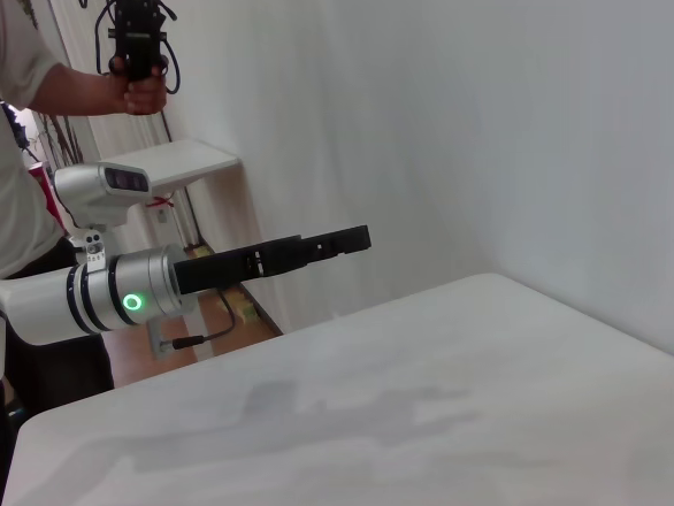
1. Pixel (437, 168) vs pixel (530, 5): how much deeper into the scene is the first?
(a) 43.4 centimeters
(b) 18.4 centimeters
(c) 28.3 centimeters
c
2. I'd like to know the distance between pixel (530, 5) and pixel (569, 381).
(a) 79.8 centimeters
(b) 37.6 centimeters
b
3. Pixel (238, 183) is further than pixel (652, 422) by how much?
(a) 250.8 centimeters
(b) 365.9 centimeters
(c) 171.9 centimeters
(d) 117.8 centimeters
c
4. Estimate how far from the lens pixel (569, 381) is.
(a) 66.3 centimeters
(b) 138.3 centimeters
a
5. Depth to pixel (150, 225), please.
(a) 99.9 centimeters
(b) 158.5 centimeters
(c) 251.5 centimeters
c
